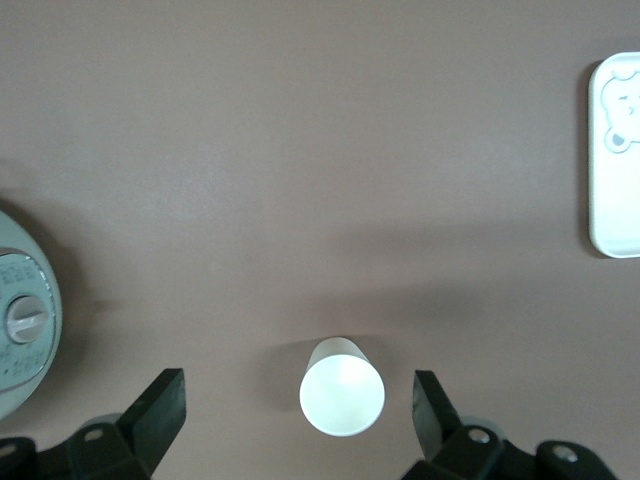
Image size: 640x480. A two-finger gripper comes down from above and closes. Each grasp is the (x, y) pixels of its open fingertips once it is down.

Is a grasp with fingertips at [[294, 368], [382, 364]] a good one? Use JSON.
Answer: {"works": true}

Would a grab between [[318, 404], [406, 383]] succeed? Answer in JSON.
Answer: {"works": false, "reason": "finger_hits_object"}

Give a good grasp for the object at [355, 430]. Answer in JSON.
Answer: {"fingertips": [[293, 393], [385, 371]]}

